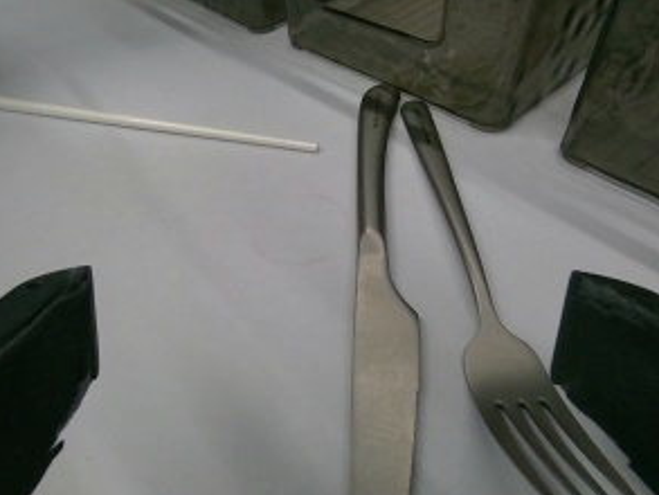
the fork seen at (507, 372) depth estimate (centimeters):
15.2
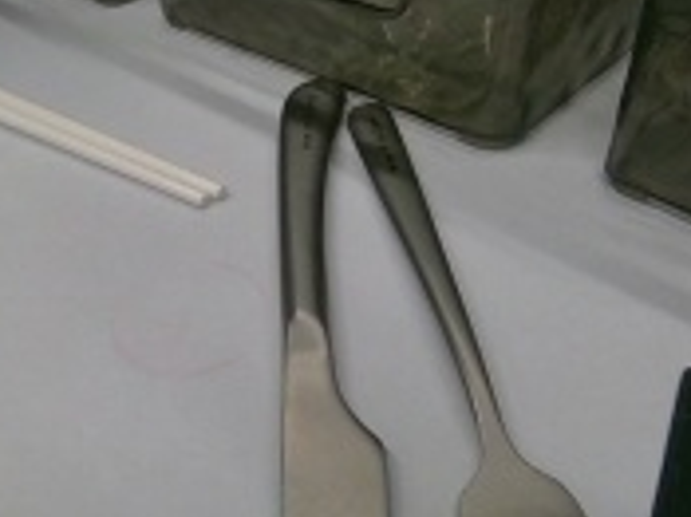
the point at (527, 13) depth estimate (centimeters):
23.3
